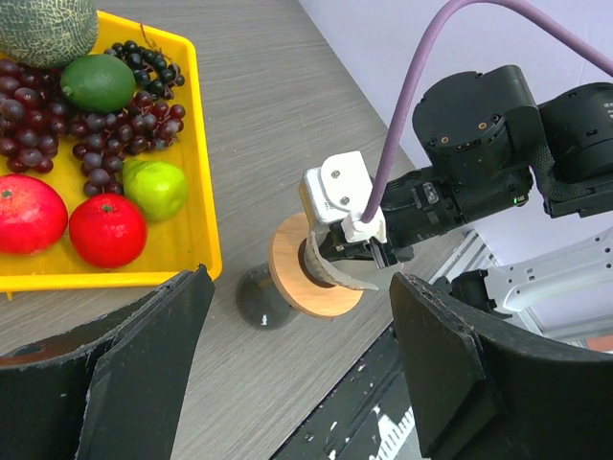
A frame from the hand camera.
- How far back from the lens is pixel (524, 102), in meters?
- around 0.217 m
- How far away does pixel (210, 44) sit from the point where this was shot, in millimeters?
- around 662 mm
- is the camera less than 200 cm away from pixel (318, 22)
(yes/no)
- yes
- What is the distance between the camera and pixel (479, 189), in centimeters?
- around 27.4 cm
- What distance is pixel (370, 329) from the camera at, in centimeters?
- around 59.3 cm
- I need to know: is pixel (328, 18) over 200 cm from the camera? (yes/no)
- no
